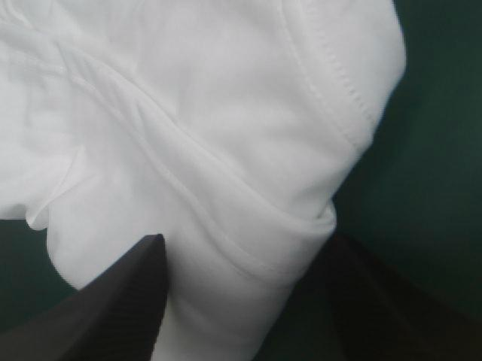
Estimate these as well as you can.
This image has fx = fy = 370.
Question: how far to strafe and how far to raise or lower to aim at the T-shirt at 227,135
Report lengths in millimetres. Use signs: + is left and down.
Answer: [+5, -41]

Question: How far in the gripper's pointing direction does the T-shirt at 227,135 lie beyond the fingertips? Report lengths in millimetres.
Answer: 6

